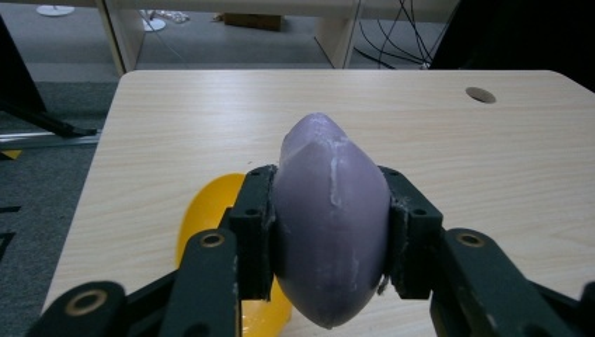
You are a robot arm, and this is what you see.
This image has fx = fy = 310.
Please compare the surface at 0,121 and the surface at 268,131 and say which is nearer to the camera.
the surface at 268,131

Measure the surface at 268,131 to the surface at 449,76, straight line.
37.6 cm

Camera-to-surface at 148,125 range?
35.3 cm

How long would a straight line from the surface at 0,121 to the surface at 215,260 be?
174.0 cm

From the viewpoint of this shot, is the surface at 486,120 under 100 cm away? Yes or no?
yes

